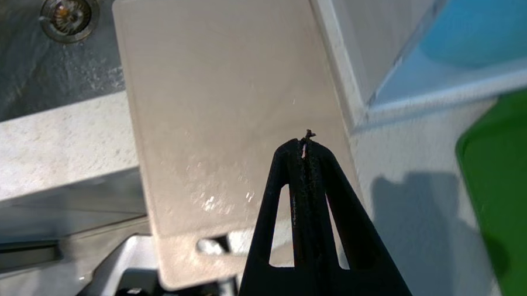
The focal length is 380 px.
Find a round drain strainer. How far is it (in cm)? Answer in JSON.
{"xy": [69, 13], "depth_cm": 70.0}
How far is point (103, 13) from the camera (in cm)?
69.6
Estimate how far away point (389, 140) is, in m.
0.45
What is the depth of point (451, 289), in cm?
41.7
